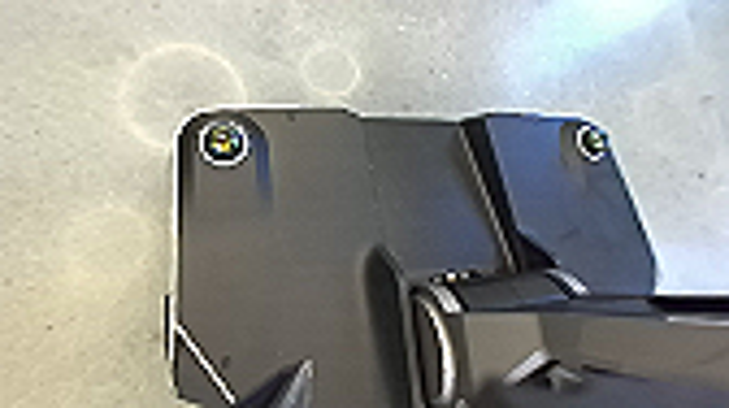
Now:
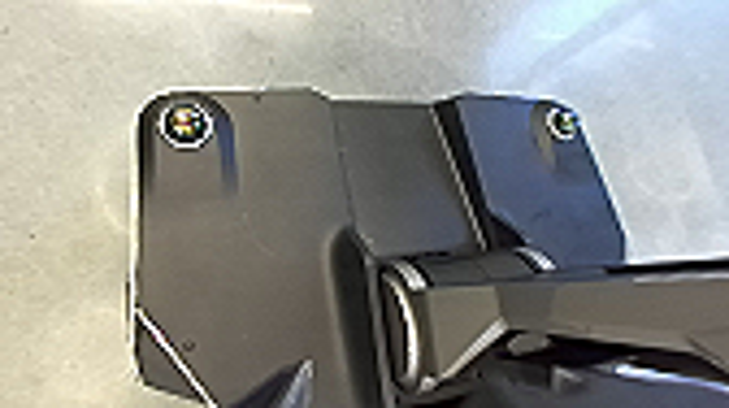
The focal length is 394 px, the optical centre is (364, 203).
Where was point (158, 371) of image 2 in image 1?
[193, 384]
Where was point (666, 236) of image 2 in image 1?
[692, 254]
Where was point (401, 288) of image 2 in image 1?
[435, 310]
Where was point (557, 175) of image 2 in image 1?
[586, 195]
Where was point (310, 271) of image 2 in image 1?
[342, 290]
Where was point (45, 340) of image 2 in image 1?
[77, 348]
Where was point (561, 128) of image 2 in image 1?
[591, 147]
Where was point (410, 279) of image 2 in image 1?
[444, 302]
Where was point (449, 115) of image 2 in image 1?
[476, 132]
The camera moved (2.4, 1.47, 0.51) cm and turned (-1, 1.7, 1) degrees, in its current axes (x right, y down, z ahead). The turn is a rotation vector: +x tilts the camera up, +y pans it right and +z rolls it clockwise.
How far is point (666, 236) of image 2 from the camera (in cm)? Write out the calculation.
Match in image 1: (692, 254)
Lens distortion: small
Corrected for the turn = (692, 254) rotated by (1, -1.7, -1) degrees = (673, 240)
Shift in x = 673 − 666 = 7 px, too small to triangulate
Depth by eye ≈ 109.4 cm
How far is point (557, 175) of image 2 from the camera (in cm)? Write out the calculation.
Match in image 1: (586, 195)
Lens distortion: small
Corrected for the turn = (586, 195) rotated by (1, -1.7, -1) degrees = (571, 185)
Shift in x = 571 − 557 = 14 px
Pixels from centre = 571 − 364 = 207 px
Depth = (focal length × move right − pixels from centre × move ahead) / shift = (394 × 2.4 − 207 × 0.51) / 14 = (945.6 − 105.57) / 14 = 840.03 / 14 = 60.0 cm
